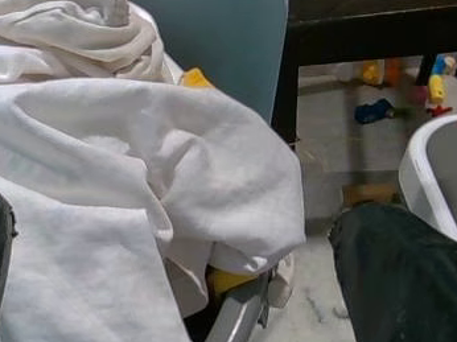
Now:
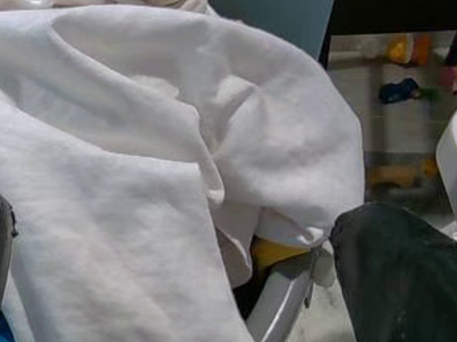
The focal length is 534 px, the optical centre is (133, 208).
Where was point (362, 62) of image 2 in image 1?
[338, 85]
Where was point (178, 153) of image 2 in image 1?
[128, 202]
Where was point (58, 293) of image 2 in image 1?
[28, 327]
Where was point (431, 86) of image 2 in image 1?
[404, 105]
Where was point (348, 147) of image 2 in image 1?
[286, 183]
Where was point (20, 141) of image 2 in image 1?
out of view
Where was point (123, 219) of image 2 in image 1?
[82, 261]
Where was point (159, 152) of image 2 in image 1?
[111, 201]
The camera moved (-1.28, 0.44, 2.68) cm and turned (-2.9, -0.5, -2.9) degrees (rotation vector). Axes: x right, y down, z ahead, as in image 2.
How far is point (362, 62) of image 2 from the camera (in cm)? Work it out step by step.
Match in image 1: (338, 85)
Lens distortion: small
Without the rotation = (338, 85) rotated by (2.9, 0.5, 2.9) degrees = (353, 67)
Parallax in x = 353 - 362 = -9 px, too small to triangulate
Depth by eye: about 120.4 cm
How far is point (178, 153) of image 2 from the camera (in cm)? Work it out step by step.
Match in image 1: (128, 202)
Lens distortion: small
Without the rotation = (128, 202) rotated by (2.9, 0.5, 2.9) degrees = (134, 175)
Parallax in x = 134 - 178 = -44 px
Pixels from centre = 134 - 133 = 1 px
Depth = (focal length * move right - pixels from centre * move ahead) / parallax = (534 * (-1.28) - 1 * 2.68) / (-44) = (-683.52 - 2.68) / (-44) = -686.2 / (-44) = 15.6 cm
